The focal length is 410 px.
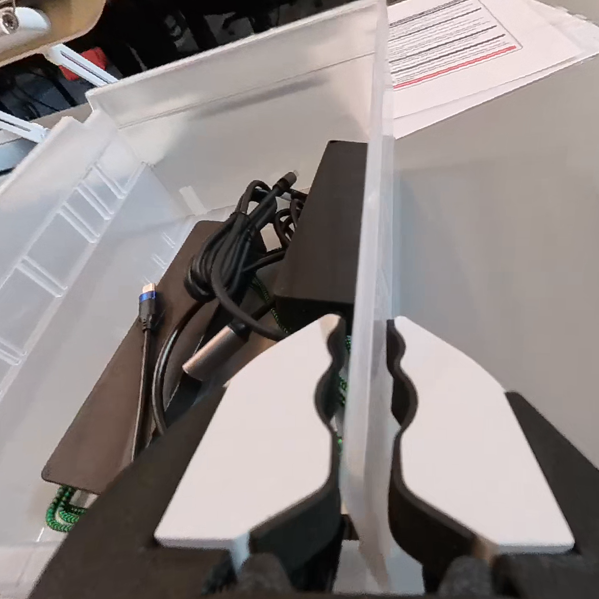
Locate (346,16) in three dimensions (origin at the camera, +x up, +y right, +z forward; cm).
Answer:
(16.1, 3.0, 25.6)

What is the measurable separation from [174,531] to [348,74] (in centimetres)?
28.0

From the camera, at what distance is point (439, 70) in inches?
15.56

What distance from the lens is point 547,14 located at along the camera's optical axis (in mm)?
389

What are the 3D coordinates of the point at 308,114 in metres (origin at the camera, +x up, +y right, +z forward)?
(0.123, 0.009, 0.297)

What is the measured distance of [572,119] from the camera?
0.909 feet

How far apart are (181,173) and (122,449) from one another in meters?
0.22

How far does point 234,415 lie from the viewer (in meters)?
0.09

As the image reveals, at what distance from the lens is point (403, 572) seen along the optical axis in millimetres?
140

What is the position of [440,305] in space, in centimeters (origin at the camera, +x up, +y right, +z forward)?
(-0.4, 7.8, 21.8)

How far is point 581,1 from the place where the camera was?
38.4 centimetres

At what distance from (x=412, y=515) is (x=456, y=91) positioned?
38.3 centimetres

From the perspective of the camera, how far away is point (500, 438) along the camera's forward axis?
0.07 m

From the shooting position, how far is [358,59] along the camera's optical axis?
0.27m

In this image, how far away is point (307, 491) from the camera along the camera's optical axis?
6.9 centimetres
